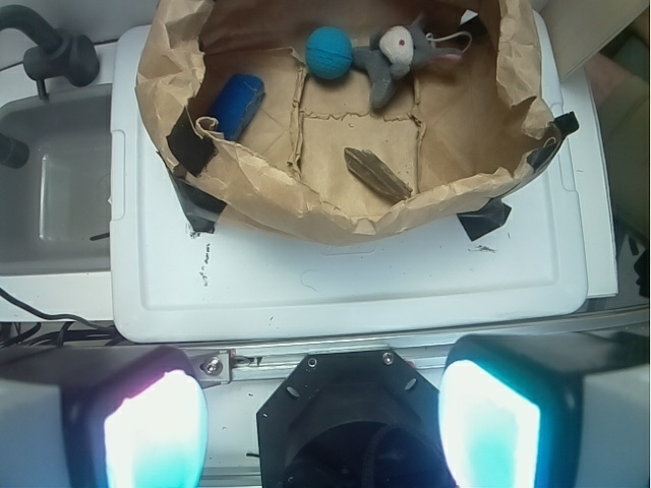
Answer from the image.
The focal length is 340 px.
Which one is closer to the lens, the surface at (x=306, y=336) or the surface at (x=15, y=145), in this image?
1. the surface at (x=15, y=145)
2. the surface at (x=306, y=336)
=> 2
Work out how far the surface at (x=437, y=246) is from the camera's viewpoint.
1. 19 centimetres
2. 28 centimetres
=> 2
does the surface at (x=405, y=43) sit closer to the lens than the surface at (x=63, y=142) does
1. Yes
2. No
=> 1
Give the depth of the surface at (x=611, y=76) relative to the camera.
1. 22 centimetres
2. 38 centimetres
=> 2
How far back from the lens is the surface at (x=256, y=252)?
1. 57 centimetres
2. 29 centimetres
=> 2
need distance the surface at (x=63, y=142) to the surface at (x=15, y=145)
1. 10 centimetres
2. 1 centimetre
3. 3 centimetres
4. 5 centimetres
=> 4
Roughly how far is the surface at (x=405, y=43) from the surface at (x=256, y=252) in the actual scene?
1. 45 centimetres
2. 14 centimetres
3. 30 centimetres
4. 20 centimetres
=> 4
